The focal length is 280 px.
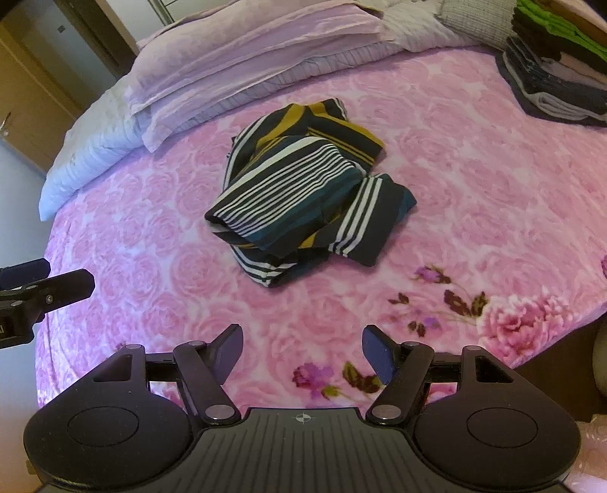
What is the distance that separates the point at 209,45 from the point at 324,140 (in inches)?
16.52

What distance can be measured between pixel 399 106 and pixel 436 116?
0.09 meters

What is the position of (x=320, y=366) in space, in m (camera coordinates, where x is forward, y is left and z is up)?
(0.418, -0.022, -0.159)

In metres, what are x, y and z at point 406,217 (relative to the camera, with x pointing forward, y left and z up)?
(0.480, -0.181, 0.083)

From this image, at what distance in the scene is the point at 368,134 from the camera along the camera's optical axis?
0.51 metres

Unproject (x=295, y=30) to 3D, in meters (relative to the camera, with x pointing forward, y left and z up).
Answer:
(0.510, 0.026, 0.564)

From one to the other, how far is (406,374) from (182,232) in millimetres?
627

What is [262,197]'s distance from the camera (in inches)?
16.25

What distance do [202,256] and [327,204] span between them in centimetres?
29.6

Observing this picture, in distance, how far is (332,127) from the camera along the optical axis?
0.50 metres

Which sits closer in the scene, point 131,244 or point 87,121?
point 131,244

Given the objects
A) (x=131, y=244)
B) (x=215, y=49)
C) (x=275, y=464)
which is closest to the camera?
(x=275, y=464)

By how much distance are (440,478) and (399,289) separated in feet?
1.38

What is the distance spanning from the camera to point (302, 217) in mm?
417

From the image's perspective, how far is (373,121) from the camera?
57.8cm

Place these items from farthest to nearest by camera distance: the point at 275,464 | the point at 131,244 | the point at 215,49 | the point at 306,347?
1. the point at 131,244
2. the point at 215,49
3. the point at 306,347
4. the point at 275,464

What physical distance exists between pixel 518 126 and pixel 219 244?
0.76 m

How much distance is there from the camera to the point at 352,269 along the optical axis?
467mm

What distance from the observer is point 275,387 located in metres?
0.42

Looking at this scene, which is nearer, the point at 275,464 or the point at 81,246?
the point at 275,464

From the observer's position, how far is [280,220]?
0.41 meters

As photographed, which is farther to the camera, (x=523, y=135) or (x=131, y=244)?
(x=131, y=244)

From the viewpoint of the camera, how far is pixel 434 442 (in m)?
0.05
